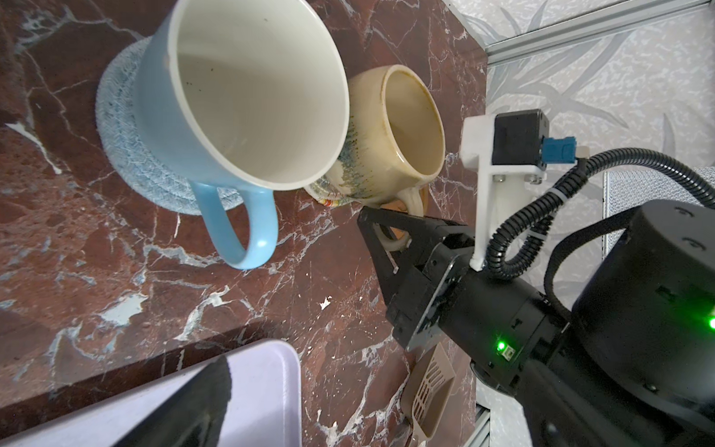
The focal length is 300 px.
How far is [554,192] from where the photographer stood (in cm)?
16.1

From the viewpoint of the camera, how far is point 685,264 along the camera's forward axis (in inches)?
3.62

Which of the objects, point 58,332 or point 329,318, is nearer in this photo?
point 58,332

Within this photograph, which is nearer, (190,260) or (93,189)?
(93,189)

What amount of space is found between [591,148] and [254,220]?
633mm

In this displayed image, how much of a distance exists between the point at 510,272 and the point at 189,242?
0.207 meters

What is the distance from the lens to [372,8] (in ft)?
1.075

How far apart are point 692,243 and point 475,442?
661 millimetres

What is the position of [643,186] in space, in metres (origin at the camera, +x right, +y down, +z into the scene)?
(0.456, -0.056, 0.449)

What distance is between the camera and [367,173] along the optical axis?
0.709 feet

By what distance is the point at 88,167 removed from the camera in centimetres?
17.2

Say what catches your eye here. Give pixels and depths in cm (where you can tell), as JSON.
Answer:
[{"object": "blue woven coaster", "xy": [124, 139], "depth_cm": 17.7}, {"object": "beige mug", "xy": [392, 135]}, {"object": "blue mug", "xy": [243, 80]}]

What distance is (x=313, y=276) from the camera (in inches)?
11.41

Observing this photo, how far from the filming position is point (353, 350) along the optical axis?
335 mm

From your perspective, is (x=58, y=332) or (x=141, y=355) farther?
(x=141, y=355)

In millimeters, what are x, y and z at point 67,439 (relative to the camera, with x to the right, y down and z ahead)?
(-151, 105, 172)

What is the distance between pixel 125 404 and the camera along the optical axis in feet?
0.621

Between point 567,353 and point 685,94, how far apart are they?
572mm
